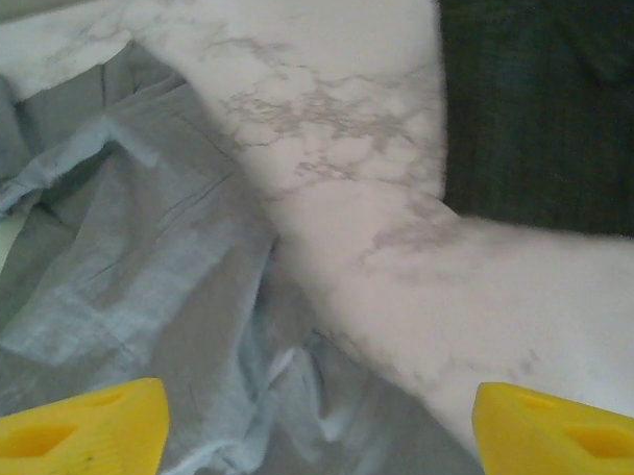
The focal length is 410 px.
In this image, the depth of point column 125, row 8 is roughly 41.4 cm.
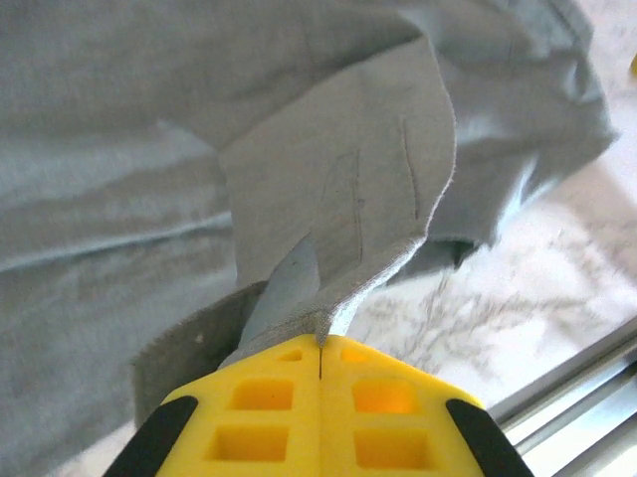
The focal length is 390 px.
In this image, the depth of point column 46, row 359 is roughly 22.1 cm.
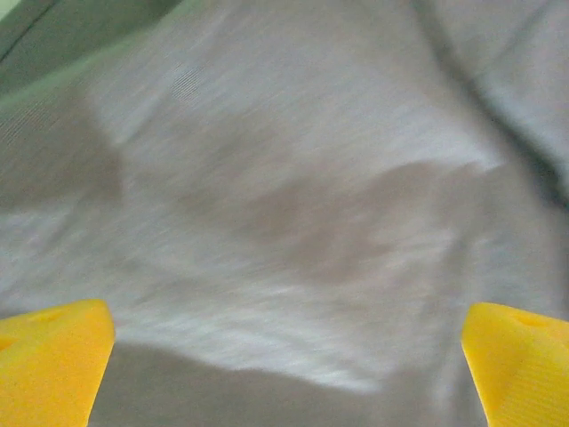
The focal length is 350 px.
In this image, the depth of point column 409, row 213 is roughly 19.5 cm.
